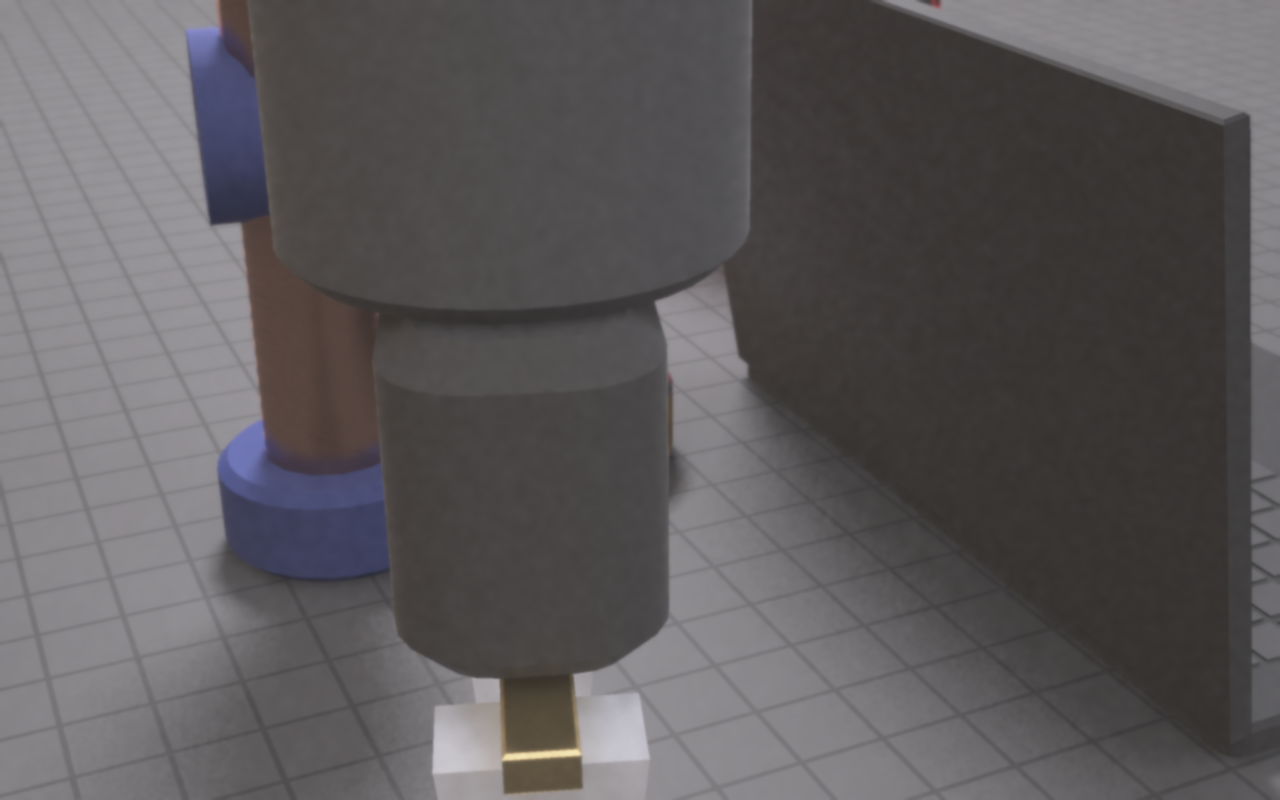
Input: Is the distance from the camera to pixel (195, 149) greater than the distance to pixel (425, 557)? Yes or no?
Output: Yes
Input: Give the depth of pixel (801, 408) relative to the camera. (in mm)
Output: About 701 mm.
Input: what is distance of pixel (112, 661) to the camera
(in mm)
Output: Maybe 544 mm.
